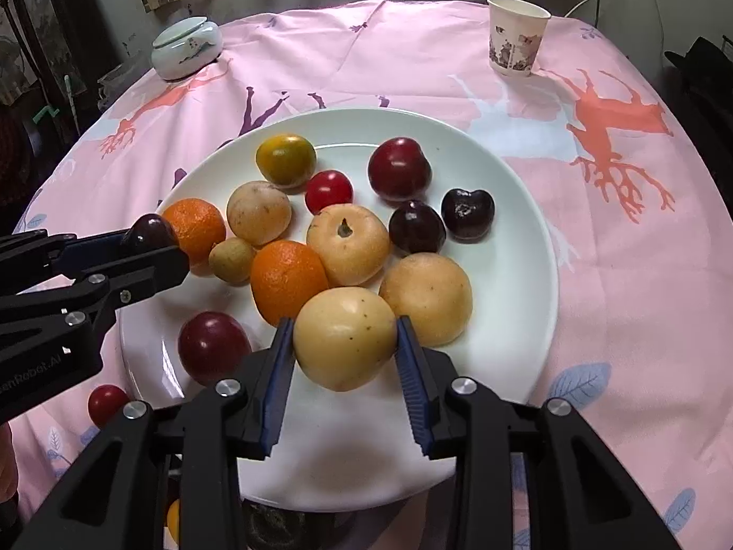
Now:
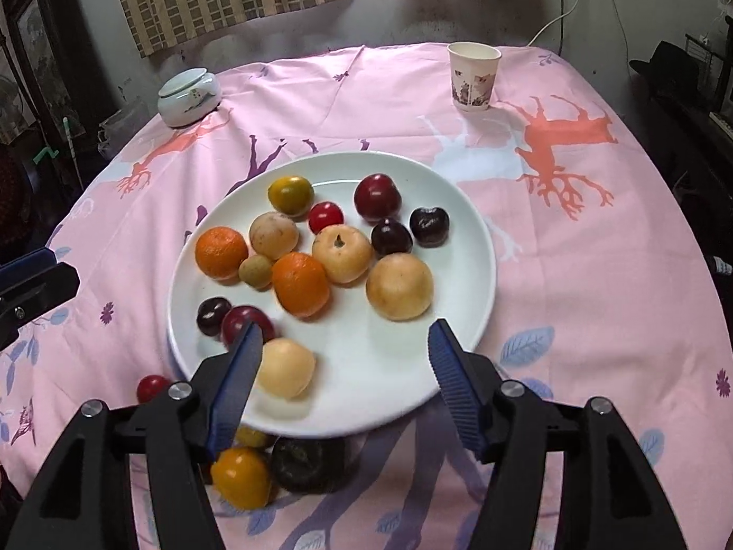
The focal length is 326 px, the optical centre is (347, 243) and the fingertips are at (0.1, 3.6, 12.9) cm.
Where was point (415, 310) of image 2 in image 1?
[447, 336]
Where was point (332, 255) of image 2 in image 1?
[334, 247]
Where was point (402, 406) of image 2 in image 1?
[414, 483]
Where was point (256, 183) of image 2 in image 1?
[244, 142]
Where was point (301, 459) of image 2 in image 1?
[277, 524]
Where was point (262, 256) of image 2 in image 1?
[241, 241]
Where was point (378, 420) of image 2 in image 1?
[379, 497]
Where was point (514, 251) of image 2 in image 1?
[569, 257]
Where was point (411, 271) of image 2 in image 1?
[445, 281]
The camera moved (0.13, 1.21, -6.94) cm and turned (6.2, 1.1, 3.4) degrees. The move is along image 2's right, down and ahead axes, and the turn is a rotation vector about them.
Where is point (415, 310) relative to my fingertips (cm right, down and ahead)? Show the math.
In image 1: (447, 336)
Lens distortion: small
Without the rotation = (447, 336) rotated by (-6.2, -1.1, -3.4) degrees = (450, 369)
Disparity in y = 369 - 310 = 59 px
Pixels from centre = 369 - 243 = 126 px
Depth = (focal length · move down - pixels from centre · move ahead) / disparity = (326 · 1.21 - 126 · (-6.94)) / 59 = (394.46 - (-874.44)) / 59 = 1268.9 / 59 = 21.5 cm
Right of the camera = (x - centre x) · depth / focal length = (415 - 347) · 21.5 / 326 = 4.5 cm
Down from the camera = (y - centre y) · depth / focal length = (310 - 243) · 21.5 / 326 = 4.4 cm
Offset = (right, down, depth) - fingertips = (4.5, 4.4, 21.5) - (0.1, 3.6, 12.9) = (4.4, 0.8, 8.6) cm
Between the fingers? no
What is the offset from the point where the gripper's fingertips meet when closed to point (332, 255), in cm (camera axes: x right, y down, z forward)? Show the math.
In image 1: (334, 247)
Lens distortion: small
Without the rotation = (334, 247) rotated by (-6.2, -1.1, -3.4) degrees = (329, 283)
Disparity in y = 283 - 255 = 28 px
Pixels from centre = 283 - 243 = 40 px
Depth = (focal length · move down - pixels from centre · move ahead) / disparity = (326 · 1.21 - 40 · (-6.94)) / 28 = (394.46 - (-277.6)) / 28 = 672.06 / 28 = 24.0 cm
Right of the camera = (x - centre x) · depth / focal length = (332 - 347) · 24.0 / 326 = -1.1 cm
Down from the camera = (y - centre y) · depth / focal length = (255 - 243) · 24.0 / 326 = 0.9 cm
Offset = (right, down, depth) - fingertips = (-1.1, 0.9, 24.0) - (0.1, 3.6, 12.9) = (-1.2, -2.7, 11.1) cm
Between the fingers? no
